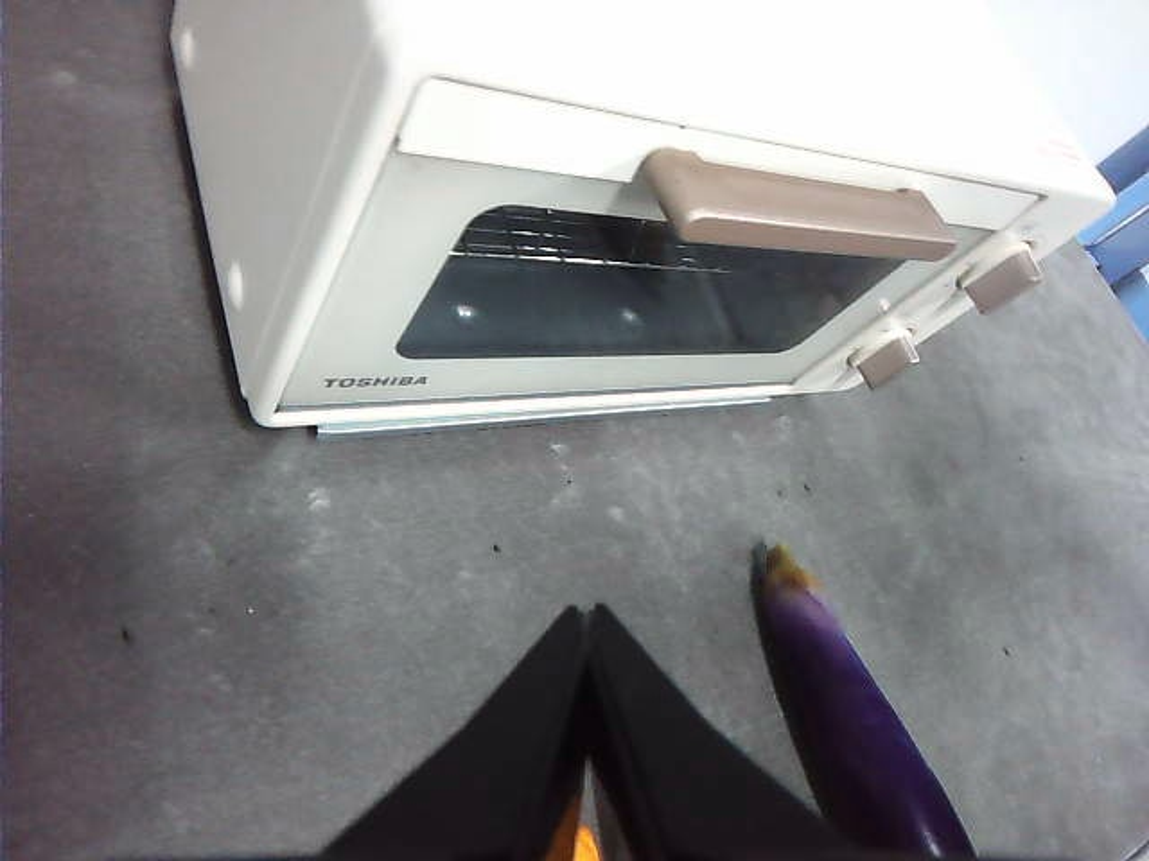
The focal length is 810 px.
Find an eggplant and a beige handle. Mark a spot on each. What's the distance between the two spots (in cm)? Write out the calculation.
Eggplant: at (875, 788), depth ≈ 37.8 cm
Beige handle: at (715, 205), depth ≈ 23.4 cm
Gap in the image plane ≈ 24.9 cm
Depth gap = 37.8 - 23.4 = 14.4 cm
Total distance = √(gap in the image plane² + depth gap²) = √(24.9² + 14.4²) = 28.8 cm
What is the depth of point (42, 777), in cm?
25.1
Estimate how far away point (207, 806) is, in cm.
26.9
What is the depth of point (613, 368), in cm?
37.9
